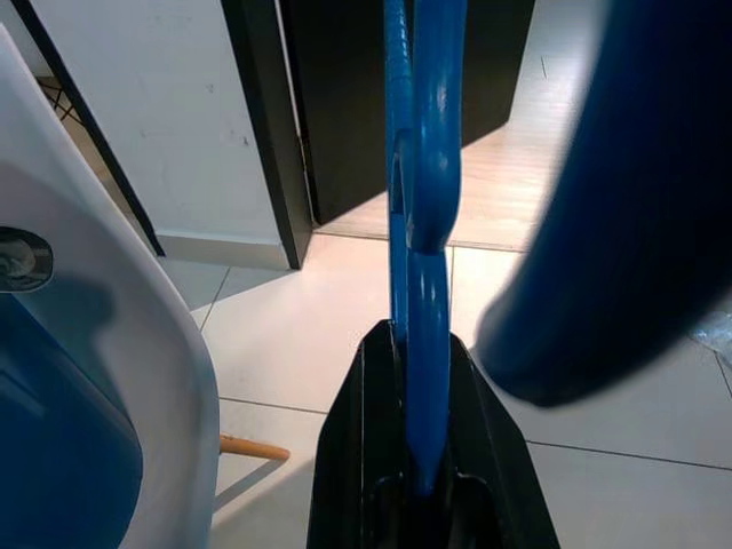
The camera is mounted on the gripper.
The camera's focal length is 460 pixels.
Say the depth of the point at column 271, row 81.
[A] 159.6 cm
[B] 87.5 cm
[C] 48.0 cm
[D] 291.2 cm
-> [B]
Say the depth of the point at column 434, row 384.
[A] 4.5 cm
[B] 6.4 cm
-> [B]
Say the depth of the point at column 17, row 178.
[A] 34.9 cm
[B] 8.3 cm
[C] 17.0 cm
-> [A]
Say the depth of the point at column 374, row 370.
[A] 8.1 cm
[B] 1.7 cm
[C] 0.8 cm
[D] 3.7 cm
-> [A]
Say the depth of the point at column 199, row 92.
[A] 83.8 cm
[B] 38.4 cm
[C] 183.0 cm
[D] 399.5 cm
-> [A]
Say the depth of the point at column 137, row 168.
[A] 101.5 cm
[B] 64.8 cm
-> [A]
